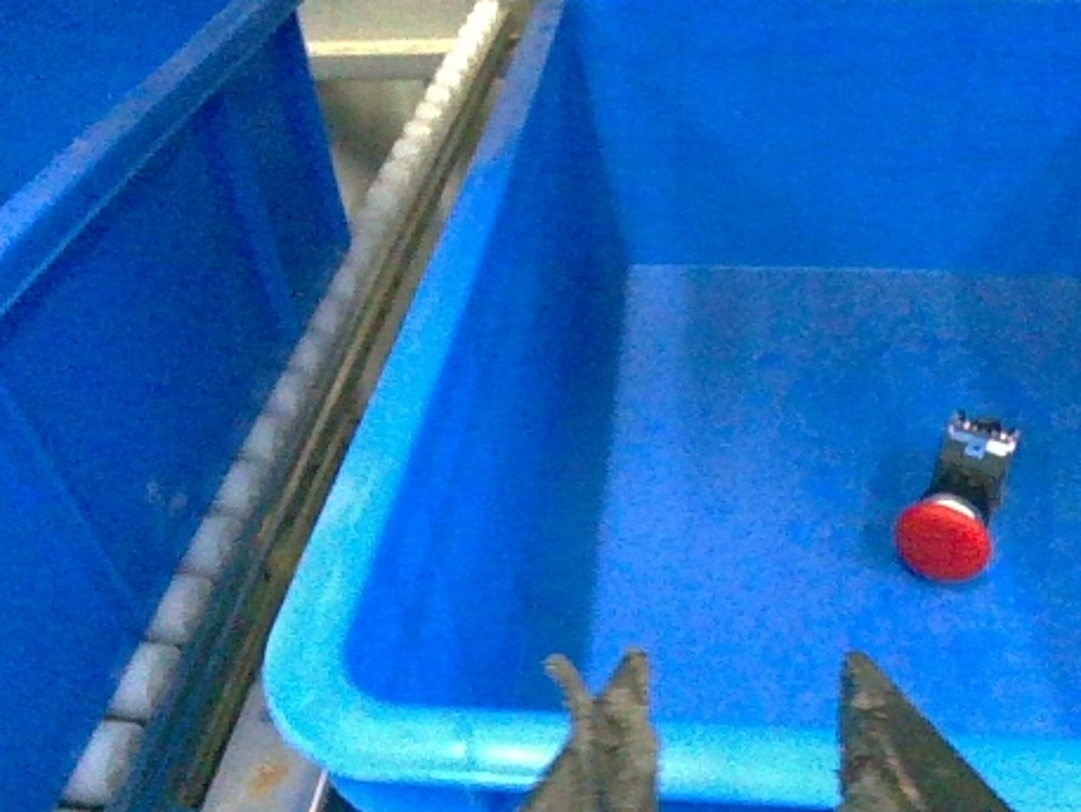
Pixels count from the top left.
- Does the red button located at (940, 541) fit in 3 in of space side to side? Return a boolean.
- True
